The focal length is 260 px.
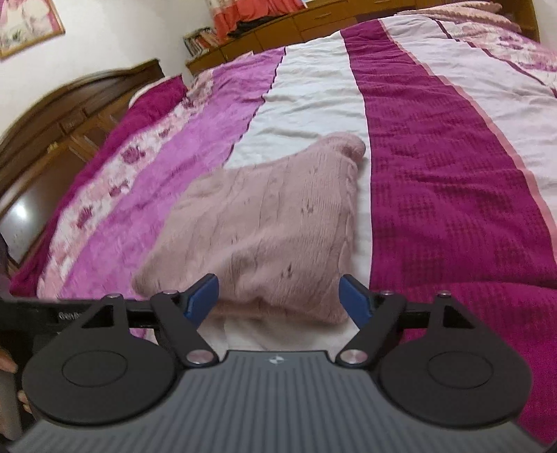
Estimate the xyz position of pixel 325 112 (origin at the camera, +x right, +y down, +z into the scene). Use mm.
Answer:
(97, -214, 496)

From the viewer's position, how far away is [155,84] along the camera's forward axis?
1.317 meters

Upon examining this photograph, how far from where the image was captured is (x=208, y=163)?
1.862 feet

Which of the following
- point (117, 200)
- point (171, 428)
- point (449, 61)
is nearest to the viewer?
point (171, 428)

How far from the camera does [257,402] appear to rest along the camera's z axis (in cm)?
4.2

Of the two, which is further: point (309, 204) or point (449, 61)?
point (449, 61)

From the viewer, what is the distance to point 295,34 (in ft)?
6.383

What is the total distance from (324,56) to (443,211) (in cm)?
87.3

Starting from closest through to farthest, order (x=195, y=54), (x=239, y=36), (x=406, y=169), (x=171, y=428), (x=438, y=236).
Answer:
(x=171, y=428)
(x=438, y=236)
(x=406, y=169)
(x=239, y=36)
(x=195, y=54)

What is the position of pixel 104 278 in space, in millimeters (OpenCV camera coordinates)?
(-319, 113, 394)

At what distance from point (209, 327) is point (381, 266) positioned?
17.8 centimetres

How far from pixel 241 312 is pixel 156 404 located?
193 mm

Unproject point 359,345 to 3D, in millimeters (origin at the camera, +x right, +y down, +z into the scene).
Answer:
(22, 34, 61)

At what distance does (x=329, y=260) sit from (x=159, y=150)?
0.886m

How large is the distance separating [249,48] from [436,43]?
1.985m

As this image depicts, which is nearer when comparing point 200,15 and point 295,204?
point 295,204

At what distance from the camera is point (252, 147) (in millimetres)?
512

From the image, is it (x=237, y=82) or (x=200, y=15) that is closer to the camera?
(x=237, y=82)

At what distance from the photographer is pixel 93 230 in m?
0.614

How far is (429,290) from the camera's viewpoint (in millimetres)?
175

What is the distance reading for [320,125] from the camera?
458 mm

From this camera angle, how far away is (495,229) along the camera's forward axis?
174mm

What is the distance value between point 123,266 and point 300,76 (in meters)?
0.764
